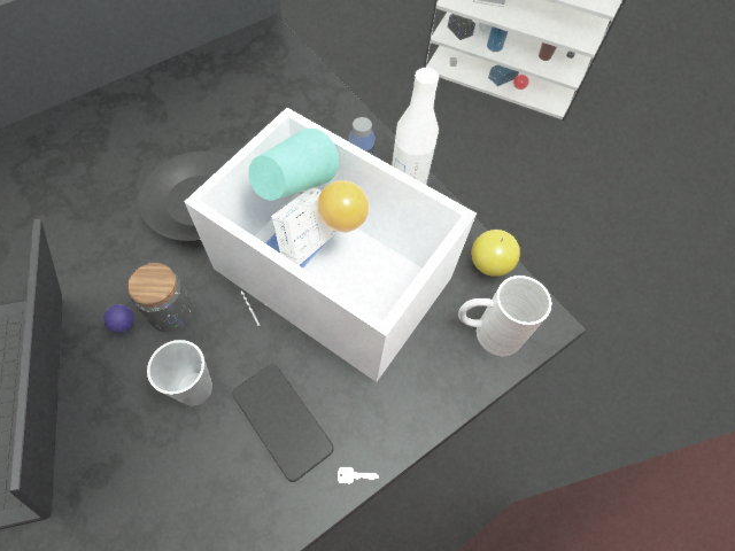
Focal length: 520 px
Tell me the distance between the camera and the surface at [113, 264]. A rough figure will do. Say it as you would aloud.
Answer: Seventy-eight centimetres.
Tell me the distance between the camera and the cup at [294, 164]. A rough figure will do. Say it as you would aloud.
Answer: Sixty-three centimetres.
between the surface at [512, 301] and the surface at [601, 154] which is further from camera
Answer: The surface at [601, 154].
